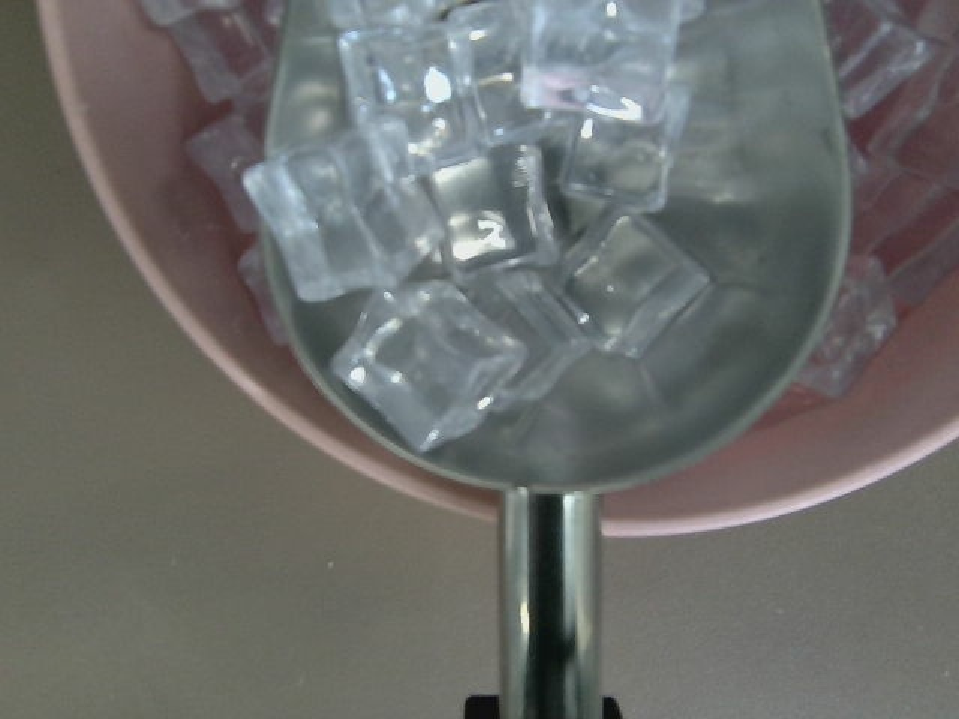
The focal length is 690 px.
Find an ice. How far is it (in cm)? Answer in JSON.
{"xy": [424, 355], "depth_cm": 12.5}
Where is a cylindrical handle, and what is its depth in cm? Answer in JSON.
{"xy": [547, 531], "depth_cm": 11.6}
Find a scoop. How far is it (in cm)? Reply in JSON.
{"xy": [757, 205], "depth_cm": 12.4}
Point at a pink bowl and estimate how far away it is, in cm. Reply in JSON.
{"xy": [131, 101], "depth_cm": 16.0}
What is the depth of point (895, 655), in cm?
21.8
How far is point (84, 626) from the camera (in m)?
0.22
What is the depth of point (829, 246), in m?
0.12
